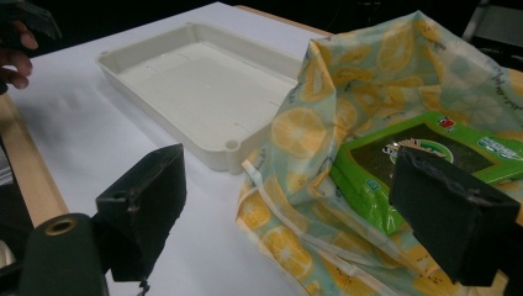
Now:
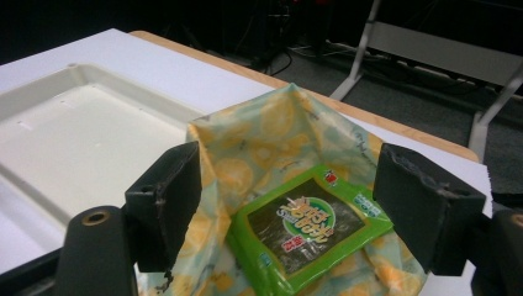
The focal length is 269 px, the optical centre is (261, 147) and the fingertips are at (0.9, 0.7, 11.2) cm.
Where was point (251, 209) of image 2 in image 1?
[353, 145]
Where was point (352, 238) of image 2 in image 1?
[476, 176]
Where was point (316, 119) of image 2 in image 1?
[442, 48]
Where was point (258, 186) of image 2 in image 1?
[359, 130]
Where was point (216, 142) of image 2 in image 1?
[331, 67]
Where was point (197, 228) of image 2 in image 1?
[312, 136]
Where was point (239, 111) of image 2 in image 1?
[360, 35]
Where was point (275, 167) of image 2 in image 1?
[378, 115]
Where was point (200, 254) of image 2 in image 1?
[315, 157]
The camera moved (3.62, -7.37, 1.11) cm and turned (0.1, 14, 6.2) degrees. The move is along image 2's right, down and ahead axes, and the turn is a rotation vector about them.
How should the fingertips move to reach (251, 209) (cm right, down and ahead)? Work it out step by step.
Match in image 1: (353, 145)
Lens distortion: small
Corrected for the turn = (353, 145) rotated by (-0.1, -14, -6.2) degrees = (283, 140)
Parallax in y = 140 - 209 = -69 px
Pixels from centre = 140 - 147 = -7 px
Depth = (focal length * move down - pixels from centre * move ahead) / parallax = (269 * (-7.37) - (-7) * 1.11) / (-69) = (-1982.53 - (-7.77)) / (-69) = -1974.76 / (-69) = 28.6 cm
Right of the camera = (x - centre x) * depth / focal length = (251 - 261) * 28.6 / 269 = -1.1 cm
Down from the camera = (y - centre y) * depth / focal length = (209 - 147) * 28.6 / 269 = 6.6 cm
Offset = (right, down, depth) - fingertips = (-1.1, 6.6, 28.6) - (0.9, 0.7, 11.2) = (-2.0, 5.9, 17.4) cm
Would closing now pinch that exact spot? no
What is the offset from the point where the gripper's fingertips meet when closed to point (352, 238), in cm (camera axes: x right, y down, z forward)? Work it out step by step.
Match in image 1: (476, 176)
Lens distortion: small
Corrected for the turn = (476, 176) rotated by (-0.1, -14, -6.2) degrees = (386, 155)
Parallax in y = 155 - 238 = -83 px
Pixels from centre = 155 - 147 = 8 px
Depth = (focal length * move down - pixels from centre * move ahead) / parallax = (269 * (-7.37) - 8 * 1.11) / (-83) = (-1982.53 - 8.88) / (-83) = -1991.41 / (-83) = 24.0 cm
Right of the camera = (x - centre x) * depth / focal length = (352 - 261) * 24.0 / 269 = 8.1 cm
Down from the camera = (y - centre y) * depth / focal length = (238 - 147) * 24.0 / 269 = 8.1 cm
Offset = (right, down, depth) - fingertips = (8.1, 8.1, 24.0) - (0.9, 0.7, 11.2) = (7.2, 7.4, 12.8) cm
Would closing now pinch that exact spot? no
